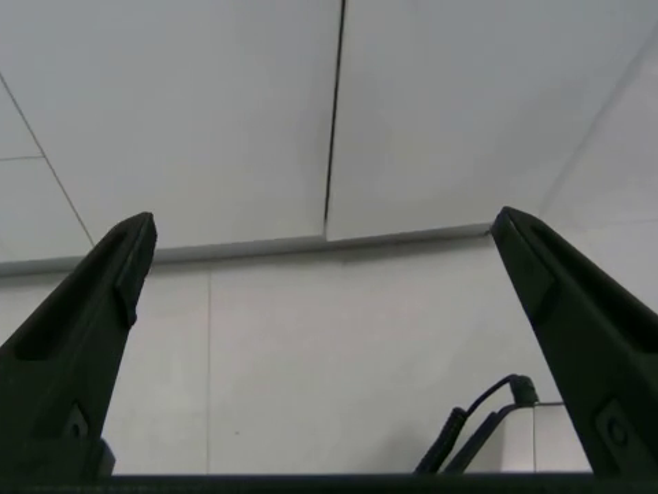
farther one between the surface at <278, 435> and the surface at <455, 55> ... The surface at <278, 435>
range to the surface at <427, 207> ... 778 mm
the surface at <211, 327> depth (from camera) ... 777 mm
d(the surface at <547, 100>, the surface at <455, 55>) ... 174 mm
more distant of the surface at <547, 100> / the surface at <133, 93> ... The surface at <547, 100>
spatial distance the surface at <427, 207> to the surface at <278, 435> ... 437 mm
